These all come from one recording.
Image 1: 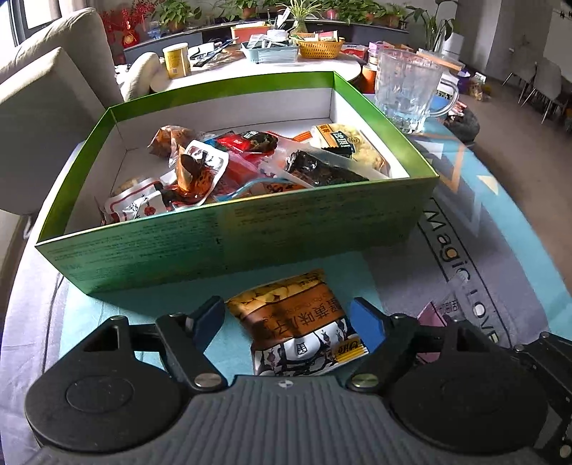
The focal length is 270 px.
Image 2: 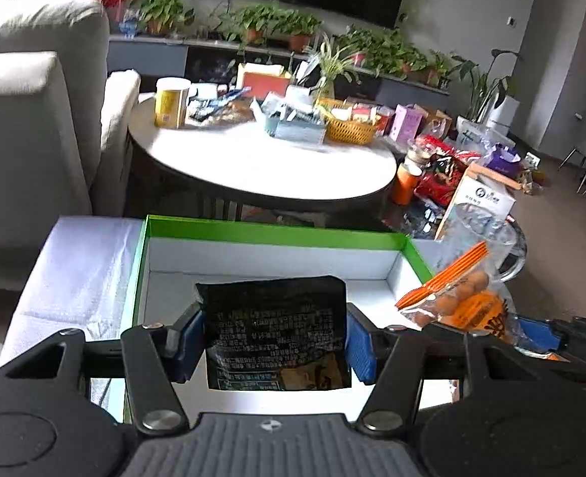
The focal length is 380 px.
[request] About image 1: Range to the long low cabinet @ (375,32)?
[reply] From where the picture was taken, the long low cabinet @ (375,32) is about 190.4 centimetres away.
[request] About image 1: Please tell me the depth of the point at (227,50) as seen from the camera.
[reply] The point at (227,50) sits 83.4 centimetres from the camera.
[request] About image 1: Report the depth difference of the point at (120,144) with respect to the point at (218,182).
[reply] The point at (120,144) is farther from the camera than the point at (218,182) by 9.0 centimetres.
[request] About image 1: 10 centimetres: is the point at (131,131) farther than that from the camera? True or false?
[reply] True.
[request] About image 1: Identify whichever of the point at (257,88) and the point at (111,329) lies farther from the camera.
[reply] Comparing the point at (111,329) and the point at (257,88), the more distant object is the point at (257,88).
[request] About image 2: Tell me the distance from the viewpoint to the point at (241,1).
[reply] In camera coordinates, the point at (241,1) has a depth of 211.3 centimetres.
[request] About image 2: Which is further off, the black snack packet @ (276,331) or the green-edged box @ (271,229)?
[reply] Between the black snack packet @ (276,331) and the green-edged box @ (271,229), the one lying at greater depth is the green-edged box.
